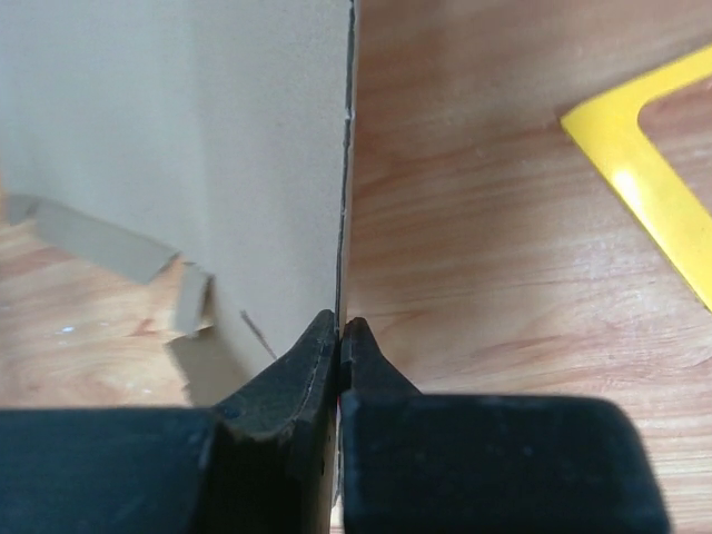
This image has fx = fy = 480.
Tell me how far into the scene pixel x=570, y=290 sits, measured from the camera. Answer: 20.8 cm
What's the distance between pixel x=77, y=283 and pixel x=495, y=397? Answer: 36.0 cm
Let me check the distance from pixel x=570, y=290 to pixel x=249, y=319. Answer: 16.9 cm
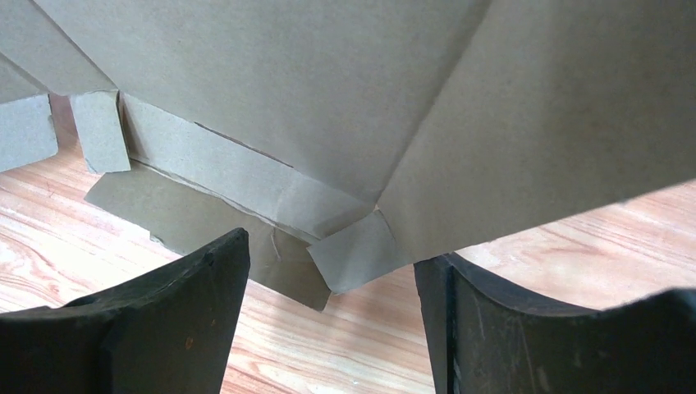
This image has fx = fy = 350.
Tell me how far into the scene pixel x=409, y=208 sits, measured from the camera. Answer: 11.3 cm
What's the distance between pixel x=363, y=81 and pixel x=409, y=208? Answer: 4.7 cm
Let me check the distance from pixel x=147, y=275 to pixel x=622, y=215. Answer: 19.2 cm
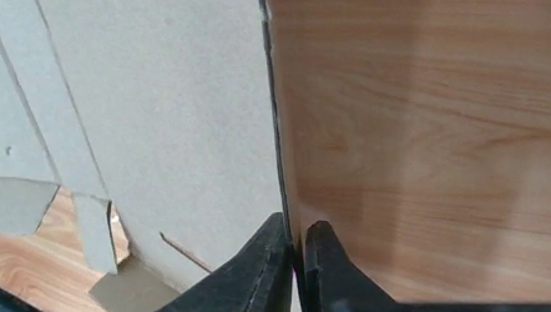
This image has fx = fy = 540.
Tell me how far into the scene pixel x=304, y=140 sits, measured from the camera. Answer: 23.0 cm
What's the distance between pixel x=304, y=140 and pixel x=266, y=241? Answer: 11.3 cm
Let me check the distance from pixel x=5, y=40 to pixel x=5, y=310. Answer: 24.5 cm
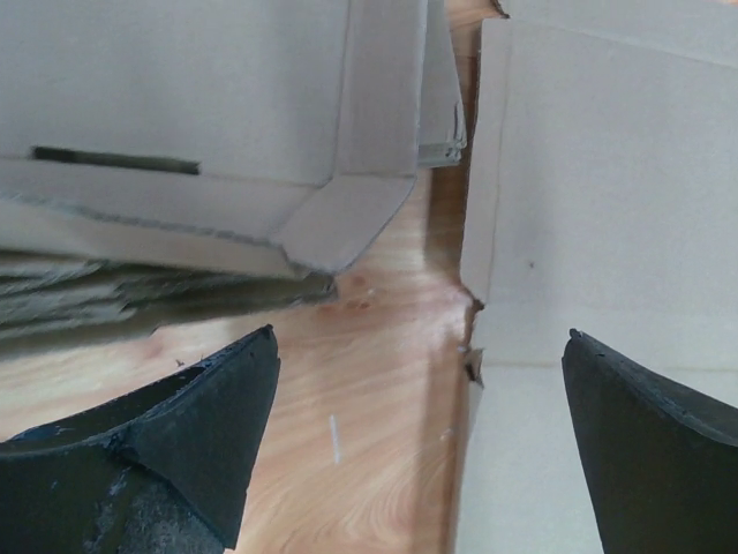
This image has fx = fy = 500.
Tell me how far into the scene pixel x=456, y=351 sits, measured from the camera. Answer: 23.2 cm
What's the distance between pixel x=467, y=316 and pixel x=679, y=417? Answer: 15.1 cm
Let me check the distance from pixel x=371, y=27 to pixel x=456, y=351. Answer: 14.4 cm
